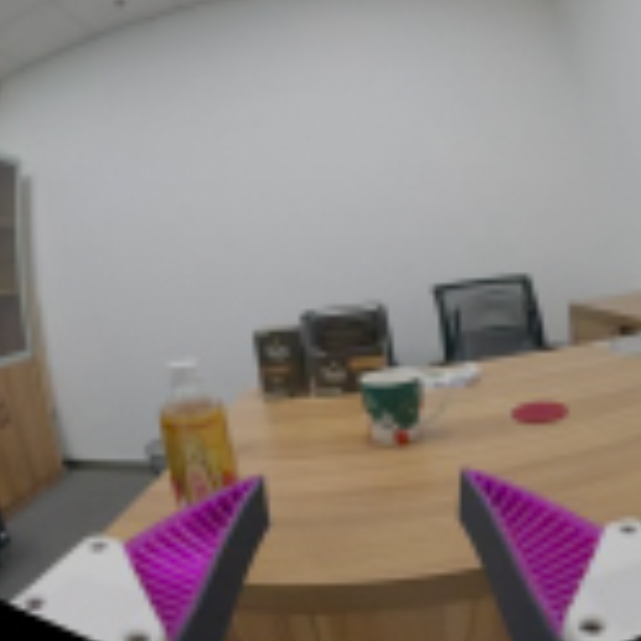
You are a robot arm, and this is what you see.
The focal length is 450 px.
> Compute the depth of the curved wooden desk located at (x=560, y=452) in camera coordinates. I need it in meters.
0.48 m
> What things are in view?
In view are a bottle, a mug, dark boxes, a red disc, a wooden table, black chairs, cabinets and two gripper fingers.
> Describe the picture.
A gripper with purple ribbed fingers faces a wooden table holding a bottle, a mug, dark boxes and a red disc, with office chairs and a plain pale wall behind.
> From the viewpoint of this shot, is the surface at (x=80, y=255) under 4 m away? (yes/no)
yes
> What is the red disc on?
The red disc is on the wooden table.
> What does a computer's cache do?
A cache keeps recently or often used data close at hand so it can be fetched faster.
